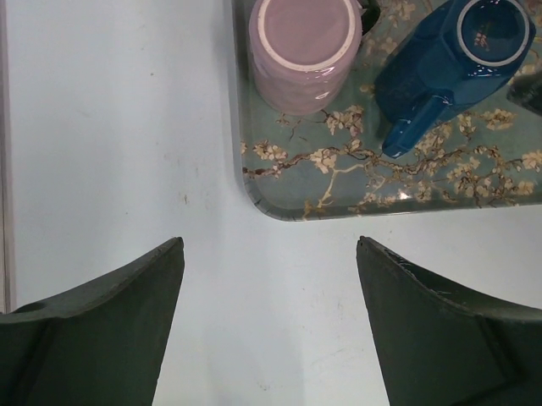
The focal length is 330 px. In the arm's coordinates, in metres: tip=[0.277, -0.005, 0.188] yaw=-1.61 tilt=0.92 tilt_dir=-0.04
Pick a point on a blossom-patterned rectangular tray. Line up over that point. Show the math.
Blossom-patterned rectangular tray: pixel (318, 165)
Going straight down, the gripper lands at: (272, 230)
Gap right in the picture ≈ 0.047 m
Gap up in the picture ≈ 0.064 m
Picture right, in the arm's axes = (cos(yaw), sin(yaw)) = (cos(-1.61), sin(-1.61)) = (-0.039, -0.999)
Picture up, in the arm's axes = (-sin(yaw), cos(yaw)) = (0.999, -0.039)
Move = gap right × picture right + gap up × picture up = 0.047 × (-0.039, -0.999) + 0.064 × (0.999, -0.039) = (0.062, -0.049) m
Goal = tip + move = (0.277, -0.005) + (0.062, -0.049) = (0.339, -0.054) m
Length of the move = √(0.062² + (-0.049)²) = 0.079 m
Lined up before moving (within 0.02 m)? 0.079 ≥ 0.02, so no
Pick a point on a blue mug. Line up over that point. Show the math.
Blue mug: pixel (467, 48)
Going straight down, the gripper lands at: (272, 230)
Gap right in the picture ≈ 0.128 m
Gap up in the picture ≈ 0.121 m
Picture right, in the arm's axes = (cos(yaw), sin(yaw)) = (cos(-1.61), sin(-1.61)) = (-0.039, -0.999)
Picture up, in the arm's axes = (-sin(yaw), cos(yaw)) = (0.999, -0.039)
Move = gap right × picture right + gap up × picture up = 0.128 × (-0.039, -0.999) + 0.121 × (0.999, -0.039) = (0.116, -0.133) m
Goal = tip + move = (0.277, -0.005) + (0.116, -0.133) = (0.393, -0.138) m
Length of the move = √(0.116² + (-0.133)²) = 0.176 m
Lined up before moving (within 0.02 m)? 0.176 ≥ 0.02, so no
